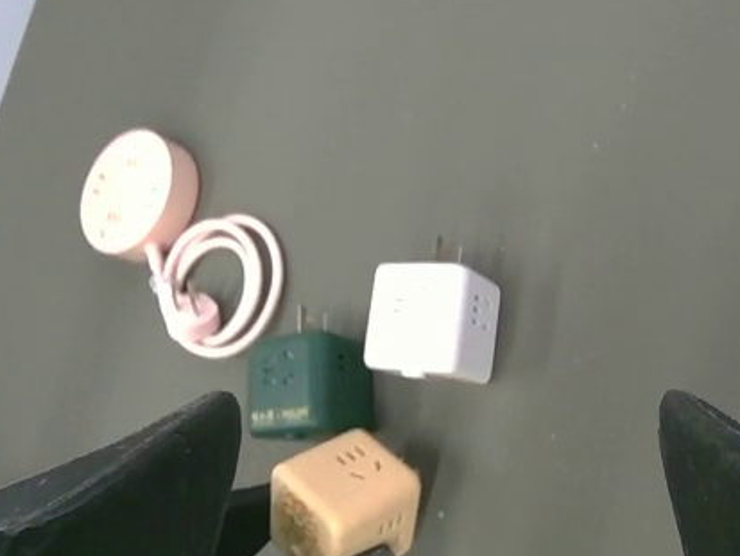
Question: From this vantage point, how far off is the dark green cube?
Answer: around 392 millimetres

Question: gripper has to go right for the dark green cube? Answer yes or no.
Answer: no

